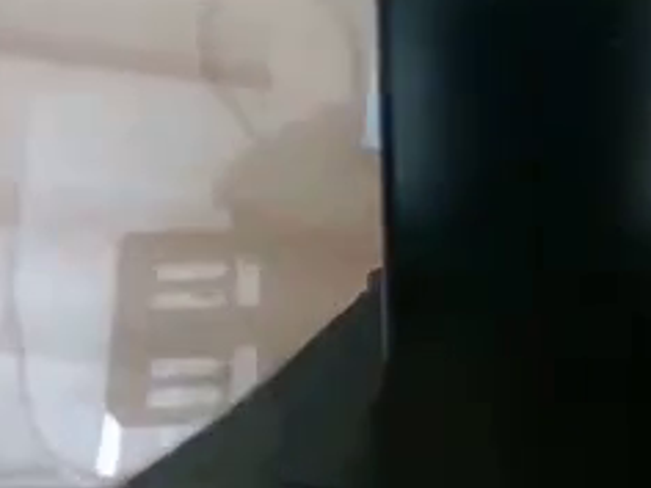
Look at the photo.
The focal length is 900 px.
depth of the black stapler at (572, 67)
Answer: 2.6 in
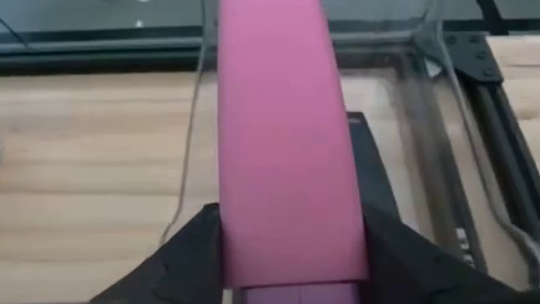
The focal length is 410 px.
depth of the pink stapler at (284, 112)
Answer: 3.9 in
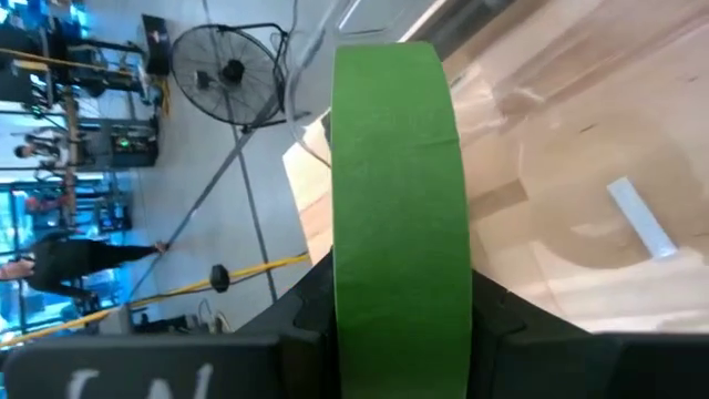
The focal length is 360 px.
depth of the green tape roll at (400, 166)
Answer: 2.8 in
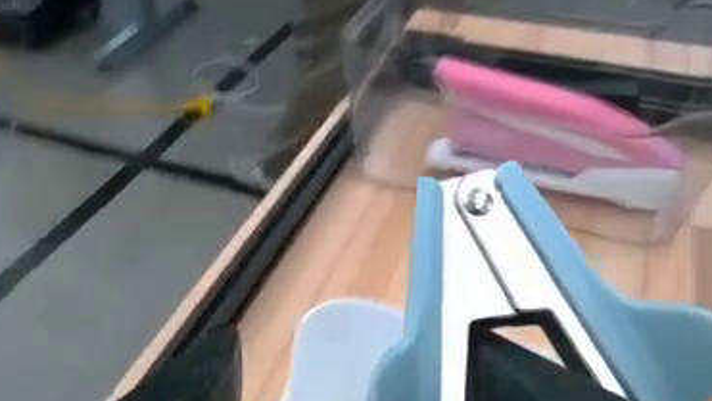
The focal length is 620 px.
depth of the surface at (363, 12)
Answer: 18.2 in
